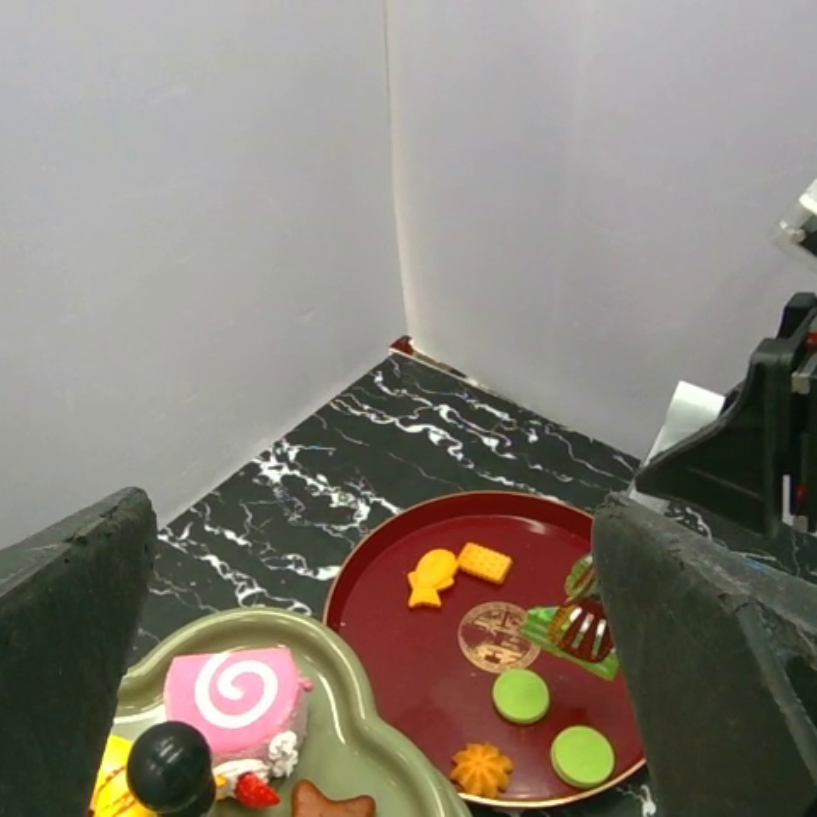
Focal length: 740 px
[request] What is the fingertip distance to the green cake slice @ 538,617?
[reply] Something like 44.4 centimetres.
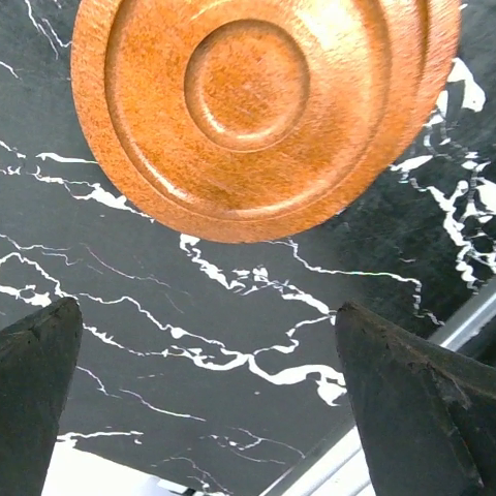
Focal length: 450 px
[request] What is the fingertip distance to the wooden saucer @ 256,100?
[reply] Something like 6.9 centimetres.
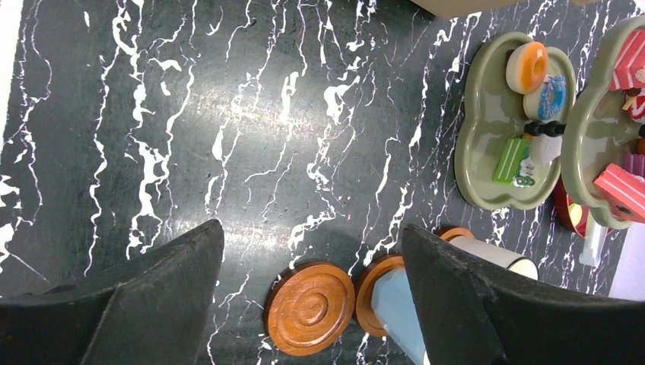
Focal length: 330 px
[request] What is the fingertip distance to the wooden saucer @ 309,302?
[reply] Something like 25.0 centimetres.
